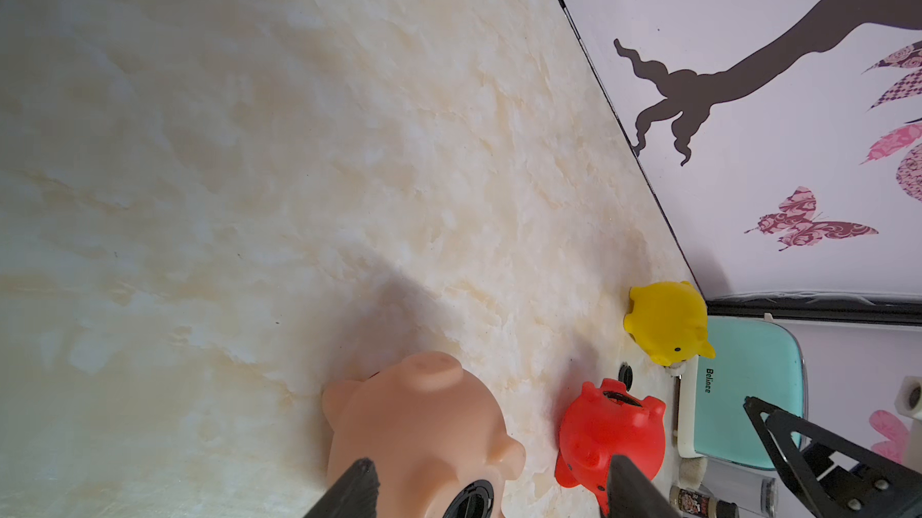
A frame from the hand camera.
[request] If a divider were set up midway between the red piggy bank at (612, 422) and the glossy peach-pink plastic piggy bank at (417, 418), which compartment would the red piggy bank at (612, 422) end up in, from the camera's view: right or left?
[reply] Right.
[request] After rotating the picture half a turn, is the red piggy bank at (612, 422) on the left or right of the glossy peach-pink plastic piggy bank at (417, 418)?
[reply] Left.
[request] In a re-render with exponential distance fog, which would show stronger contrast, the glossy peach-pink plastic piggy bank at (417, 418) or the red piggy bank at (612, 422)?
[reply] The glossy peach-pink plastic piggy bank.
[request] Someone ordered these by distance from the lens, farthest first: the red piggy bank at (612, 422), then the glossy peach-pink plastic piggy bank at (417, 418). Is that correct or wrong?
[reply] Correct.
